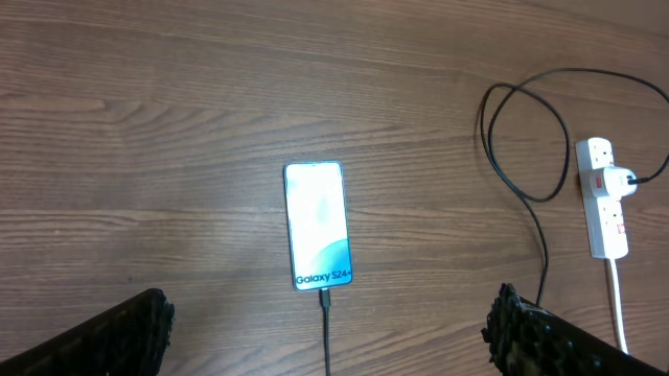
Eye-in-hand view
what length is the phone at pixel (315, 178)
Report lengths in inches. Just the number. 6.2
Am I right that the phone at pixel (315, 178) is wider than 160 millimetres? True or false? false
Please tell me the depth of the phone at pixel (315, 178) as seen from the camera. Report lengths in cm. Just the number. 43.4
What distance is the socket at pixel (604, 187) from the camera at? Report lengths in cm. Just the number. 54.1
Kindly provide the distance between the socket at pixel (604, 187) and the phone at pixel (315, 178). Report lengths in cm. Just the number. 47.1
